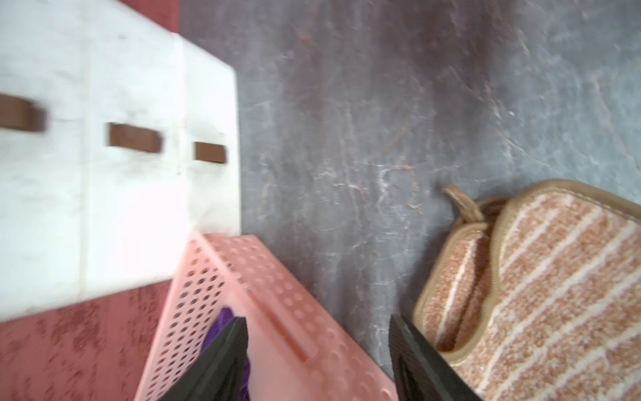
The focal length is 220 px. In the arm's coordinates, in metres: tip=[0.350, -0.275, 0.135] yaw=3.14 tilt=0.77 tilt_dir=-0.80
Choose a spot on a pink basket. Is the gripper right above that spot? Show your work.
Pink basket: pixel (308, 361)
Where the gripper would land: (396, 266)
Gap right in the image ≈ -0.042 m
Gap up in the image ≈ -0.053 m
Image right, in the arm's axes = (cos(yaw), sin(yaw)) = (cos(3.14), sin(3.14)) = (-1.000, 0.002)
Image up, in the arm's axes = (-sin(yaw), cos(yaw)) = (-0.002, -1.000)
Move = gap right × image right + gap up × image up = -0.042 × (-1.000, 0.002) + (-0.053) × (-0.002, -1.000) = (0.042, 0.053) m
Target = tip + move = (0.350, -0.275) + (0.042, 0.053) = (0.392, -0.222) m
Distance to move = √(0.042² + 0.053²) = 0.068 m
Lined up (within 0.02 m)? 0.068 ≥ 0.02, so no
